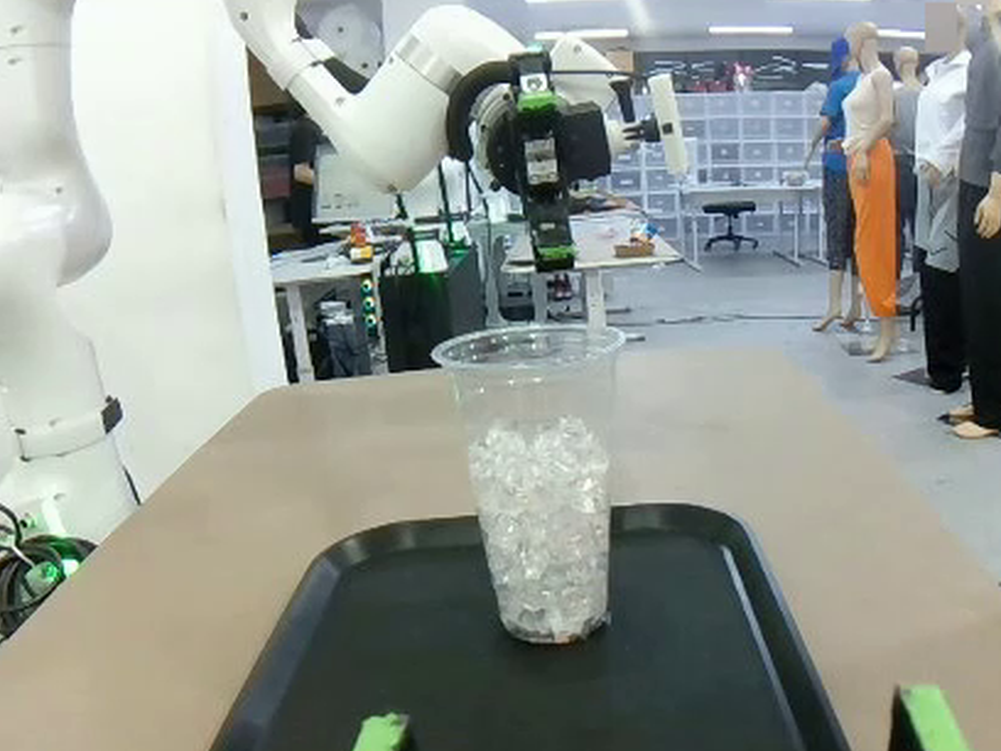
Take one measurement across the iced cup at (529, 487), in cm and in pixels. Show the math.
Real size ≈ 15.1 cm
Edge pixels: (529, 327), (529, 639)
Size in pixels = 639 - 327 = 312 px
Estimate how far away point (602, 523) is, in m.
0.424
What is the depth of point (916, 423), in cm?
337.5
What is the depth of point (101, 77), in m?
1.606
